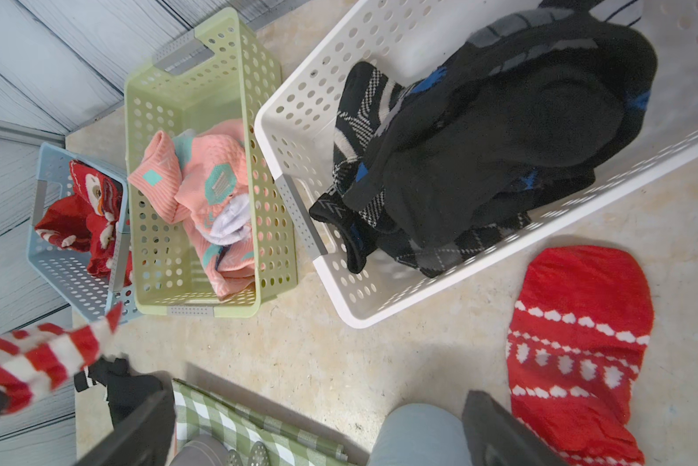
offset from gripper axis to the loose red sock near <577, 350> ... 19.9 centimetres right / 9.5 centimetres down
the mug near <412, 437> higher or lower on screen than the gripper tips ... Lower
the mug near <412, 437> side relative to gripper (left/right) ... Right
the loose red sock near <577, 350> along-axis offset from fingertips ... 10.7 centimetres
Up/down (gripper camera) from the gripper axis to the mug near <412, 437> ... Down
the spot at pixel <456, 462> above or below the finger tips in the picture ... Below
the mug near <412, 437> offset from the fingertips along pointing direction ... 8.8 centimetres
